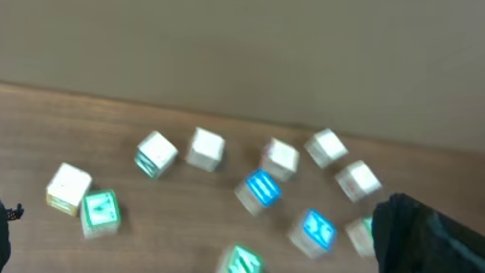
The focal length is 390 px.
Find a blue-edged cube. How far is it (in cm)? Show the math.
Position in the image: (313, 232)
Endpoints: (301, 249), (326, 220)
Apparent span = √((326 − 301)² + (249 − 220)²) = 38 px
Actual span ≈ 4.0 cm
Depth = focal length × actual span ÷ apparent span = 390 × 4.0 ÷ 38 = 41.1 cm
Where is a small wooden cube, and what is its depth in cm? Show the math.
Position in the image: (69, 185)
Endpoints: (57, 209), (77, 169)
Apparent span = √((77 − 57)² + (209 − 169)²) = 45 px
Actual span ≈ 4.0 cm
Depth = focal length × actual span ÷ apparent span = 390 × 4.0 ÷ 45 = 34.7 cm
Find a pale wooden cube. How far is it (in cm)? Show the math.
Position in the image: (208, 143)
Endpoints: (199, 167), (212, 132)
Apparent span = √((212 − 199)² + (167 − 132)²) = 37 px
Actual span ≈ 4.1 cm
Depth = focal length × actual span ÷ apparent span = 390 × 4.1 ÷ 37 = 43.2 cm
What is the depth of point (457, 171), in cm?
57.3
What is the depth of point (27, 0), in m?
0.349
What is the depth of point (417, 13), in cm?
38.1
